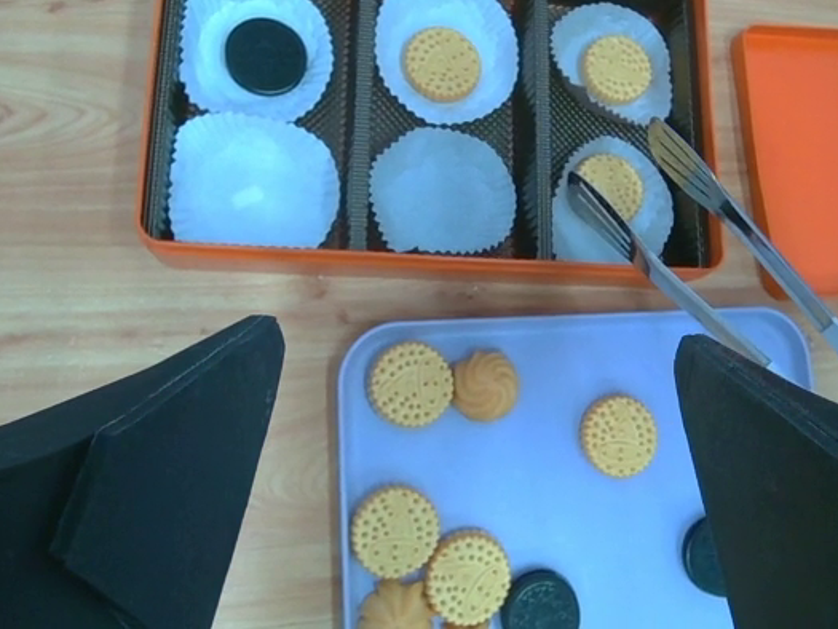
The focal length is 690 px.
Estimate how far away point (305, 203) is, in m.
0.389
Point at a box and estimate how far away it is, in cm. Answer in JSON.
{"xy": [157, 102], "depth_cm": 34.8}
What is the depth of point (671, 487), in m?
0.425
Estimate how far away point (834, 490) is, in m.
0.082
